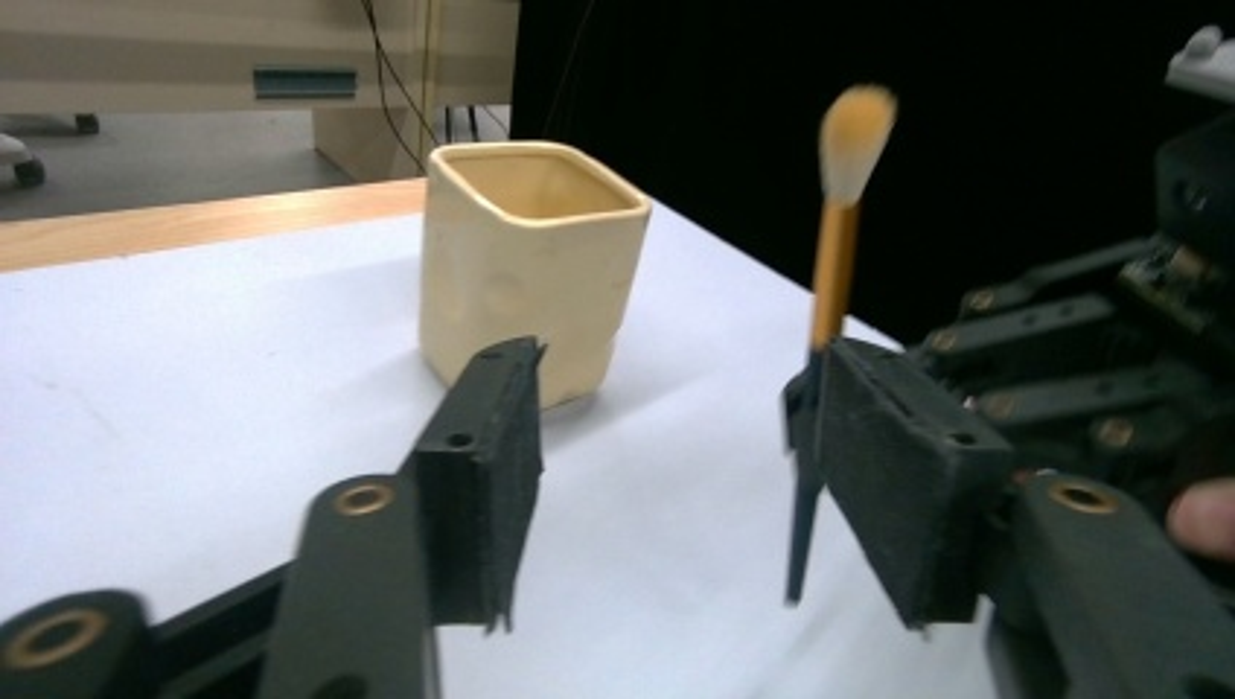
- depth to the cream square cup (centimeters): 24
